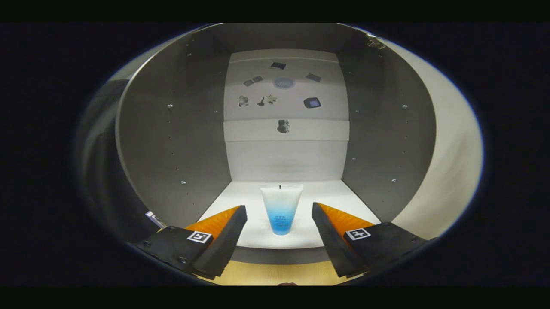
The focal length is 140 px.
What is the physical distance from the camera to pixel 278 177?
1.569 ft

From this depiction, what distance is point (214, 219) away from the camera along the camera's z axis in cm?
11.5

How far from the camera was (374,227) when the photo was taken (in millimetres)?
77

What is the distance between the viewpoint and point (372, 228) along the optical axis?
7.7cm

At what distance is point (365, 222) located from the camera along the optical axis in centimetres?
9.5

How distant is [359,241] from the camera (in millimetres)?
66

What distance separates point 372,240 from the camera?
0.063m

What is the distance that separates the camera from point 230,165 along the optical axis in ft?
1.545
